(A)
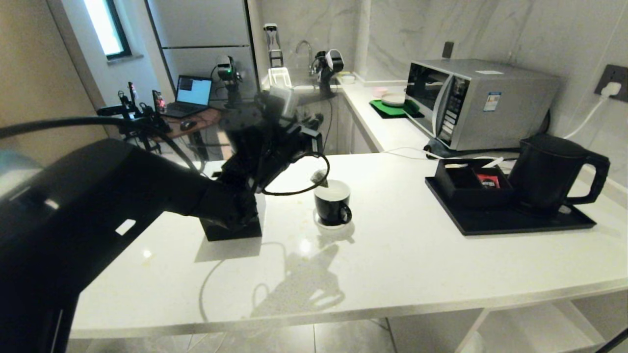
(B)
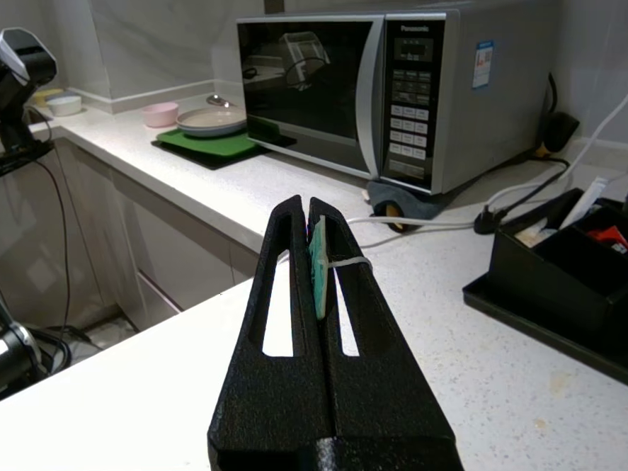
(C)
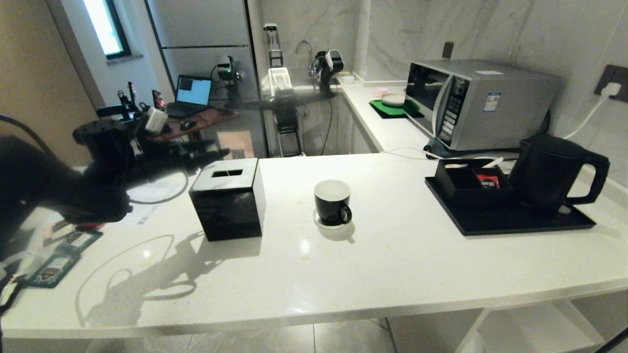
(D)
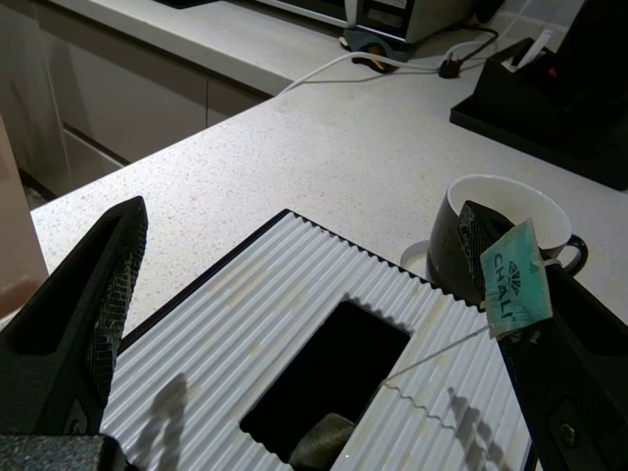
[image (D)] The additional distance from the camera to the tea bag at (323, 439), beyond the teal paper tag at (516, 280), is 4 cm.
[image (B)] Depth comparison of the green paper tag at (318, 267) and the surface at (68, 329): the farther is the surface at (68, 329).
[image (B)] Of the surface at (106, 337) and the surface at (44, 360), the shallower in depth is the surface at (44, 360).
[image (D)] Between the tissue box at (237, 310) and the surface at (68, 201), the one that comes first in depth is the tissue box at (237, 310).
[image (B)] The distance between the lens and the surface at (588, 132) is 89 cm.
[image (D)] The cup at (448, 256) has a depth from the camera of 36 cm.
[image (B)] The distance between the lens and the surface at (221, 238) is 86 cm.
